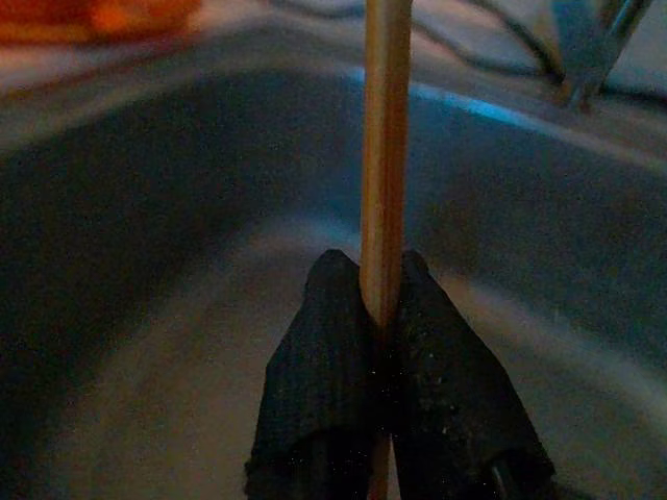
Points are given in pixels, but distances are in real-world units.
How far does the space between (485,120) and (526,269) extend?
137 mm

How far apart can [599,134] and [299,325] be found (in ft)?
1.04

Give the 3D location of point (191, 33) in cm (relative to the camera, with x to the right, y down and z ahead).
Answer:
(-11.2, -16.7, 32.6)

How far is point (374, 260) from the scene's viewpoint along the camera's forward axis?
0.242ft

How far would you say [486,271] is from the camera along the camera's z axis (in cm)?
38.3

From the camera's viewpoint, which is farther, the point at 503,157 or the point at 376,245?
the point at 503,157

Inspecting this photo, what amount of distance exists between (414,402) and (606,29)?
1.107ft

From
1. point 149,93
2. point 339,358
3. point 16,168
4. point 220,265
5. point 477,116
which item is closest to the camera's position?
point 339,358

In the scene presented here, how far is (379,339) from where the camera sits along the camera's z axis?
74 millimetres

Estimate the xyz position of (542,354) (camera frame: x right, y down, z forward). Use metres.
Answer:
(0.186, 0.098, 0.371)

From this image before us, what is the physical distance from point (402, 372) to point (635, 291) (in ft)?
1.14

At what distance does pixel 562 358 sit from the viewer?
36.8 cm

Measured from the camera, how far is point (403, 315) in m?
0.07

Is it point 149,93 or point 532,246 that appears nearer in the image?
point 149,93

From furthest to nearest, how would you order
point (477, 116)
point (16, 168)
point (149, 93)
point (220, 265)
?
point (220, 265), point (477, 116), point (149, 93), point (16, 168)

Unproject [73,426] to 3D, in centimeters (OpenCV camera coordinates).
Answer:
(-17.0, 11.8, 26.9)

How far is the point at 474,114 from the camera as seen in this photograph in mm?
318

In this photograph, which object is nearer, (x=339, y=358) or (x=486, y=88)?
(x=339, y=358)

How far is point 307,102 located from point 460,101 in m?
0.12

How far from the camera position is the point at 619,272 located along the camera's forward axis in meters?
0.33

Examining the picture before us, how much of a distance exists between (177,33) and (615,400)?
463mm

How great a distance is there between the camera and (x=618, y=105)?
335 millimetres

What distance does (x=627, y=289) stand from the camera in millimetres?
330
